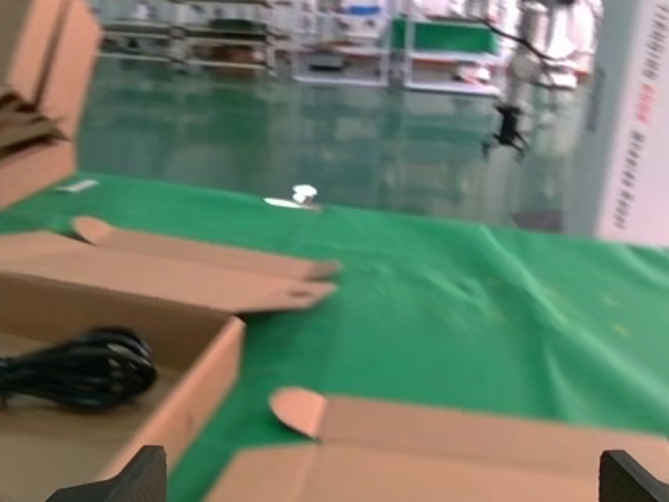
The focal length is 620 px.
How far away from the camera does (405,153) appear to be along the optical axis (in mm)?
3931

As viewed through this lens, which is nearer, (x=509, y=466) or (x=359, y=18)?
(x=509, y=466)

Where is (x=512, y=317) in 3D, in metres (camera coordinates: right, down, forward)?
(0.171, 0.063, 0.589)

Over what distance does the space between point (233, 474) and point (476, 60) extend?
5.350 metres

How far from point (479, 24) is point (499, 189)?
7.716 feet

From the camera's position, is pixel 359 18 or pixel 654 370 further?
pixel 359 18

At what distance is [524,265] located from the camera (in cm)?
69.4

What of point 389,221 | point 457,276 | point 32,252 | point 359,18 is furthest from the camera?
point 359,18

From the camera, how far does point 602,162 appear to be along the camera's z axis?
1.542 meters

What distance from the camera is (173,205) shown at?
0.828 m

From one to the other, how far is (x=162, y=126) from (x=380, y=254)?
3.914m

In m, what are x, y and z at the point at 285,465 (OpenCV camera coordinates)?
(-0.030, 0.133, 0.393)

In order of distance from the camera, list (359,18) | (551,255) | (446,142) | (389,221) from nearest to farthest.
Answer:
1. (551,255)
2. (389,221)
3. (446,142)
4. (359,18)

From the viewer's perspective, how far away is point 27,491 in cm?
37.9

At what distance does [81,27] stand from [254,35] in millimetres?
5348

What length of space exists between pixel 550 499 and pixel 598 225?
134.4 centimetres

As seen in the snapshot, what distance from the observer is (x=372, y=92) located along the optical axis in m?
5.585

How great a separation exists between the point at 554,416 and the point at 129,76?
6111mm

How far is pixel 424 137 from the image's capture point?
4305 mm

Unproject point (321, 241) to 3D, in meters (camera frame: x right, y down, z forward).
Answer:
(-0.014, -0.012, 0.736)

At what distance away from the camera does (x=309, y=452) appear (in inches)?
16.06

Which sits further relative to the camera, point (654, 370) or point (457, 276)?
point (457, 276)

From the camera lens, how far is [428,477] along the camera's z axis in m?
0.382
